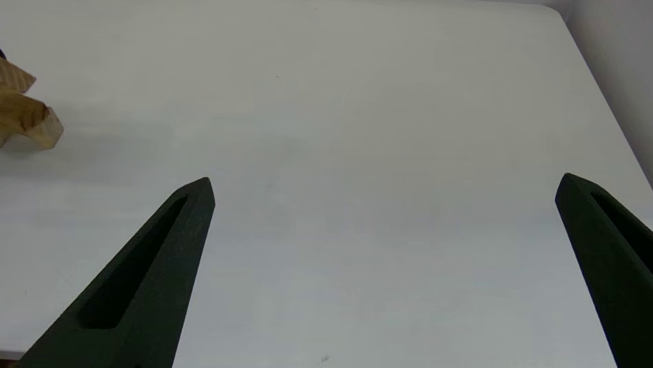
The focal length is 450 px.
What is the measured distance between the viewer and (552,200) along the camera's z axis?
0.402 meters

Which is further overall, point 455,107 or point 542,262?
point 455,107

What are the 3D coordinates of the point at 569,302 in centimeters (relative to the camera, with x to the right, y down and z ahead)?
(18.6, 9.1, 32.6)

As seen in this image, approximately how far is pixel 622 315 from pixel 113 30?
672 mm

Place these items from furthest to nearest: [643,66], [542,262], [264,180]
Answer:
[643,66], [264,180], [542,262]

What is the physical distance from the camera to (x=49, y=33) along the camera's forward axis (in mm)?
607

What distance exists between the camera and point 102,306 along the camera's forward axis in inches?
3.26

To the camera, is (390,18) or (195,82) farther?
(390,18)

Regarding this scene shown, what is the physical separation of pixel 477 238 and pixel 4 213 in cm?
40.2

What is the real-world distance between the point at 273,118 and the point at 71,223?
217 mm

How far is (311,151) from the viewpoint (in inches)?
17.58

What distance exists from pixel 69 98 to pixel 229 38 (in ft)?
0.687

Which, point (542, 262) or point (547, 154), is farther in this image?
point (547, 154)

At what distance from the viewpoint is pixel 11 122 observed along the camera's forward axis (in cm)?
41.4

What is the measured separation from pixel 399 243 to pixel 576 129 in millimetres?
268

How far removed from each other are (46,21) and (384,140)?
0.504m

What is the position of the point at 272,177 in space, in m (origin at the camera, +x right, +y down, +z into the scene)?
(-0.050, -0.006, 0.420)

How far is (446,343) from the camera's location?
0.993ft

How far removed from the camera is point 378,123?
1.578 ft

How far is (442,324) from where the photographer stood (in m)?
0.313

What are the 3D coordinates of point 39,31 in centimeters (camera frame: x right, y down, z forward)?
(-37.8, -20.1, 61.2)

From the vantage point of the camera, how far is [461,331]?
1.013 ft

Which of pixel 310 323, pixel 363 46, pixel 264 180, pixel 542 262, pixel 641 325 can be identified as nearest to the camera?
pixel 641 325
